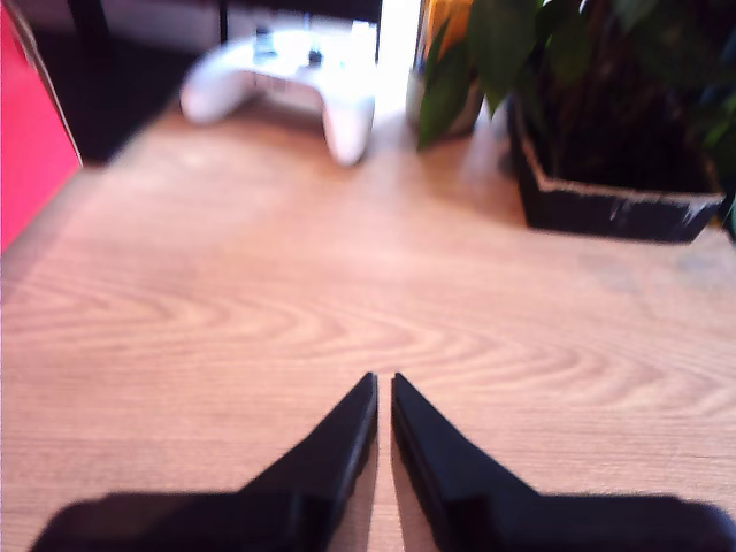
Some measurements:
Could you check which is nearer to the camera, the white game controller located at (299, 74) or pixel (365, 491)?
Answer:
Pixel (365, 491)
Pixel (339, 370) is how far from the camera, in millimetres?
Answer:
279 mm
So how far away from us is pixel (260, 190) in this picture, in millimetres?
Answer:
379 mm
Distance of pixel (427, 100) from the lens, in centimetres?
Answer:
40.6 cm
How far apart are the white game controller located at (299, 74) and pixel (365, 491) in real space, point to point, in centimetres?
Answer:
36.2 cm
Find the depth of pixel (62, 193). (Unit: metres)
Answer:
0.361 m
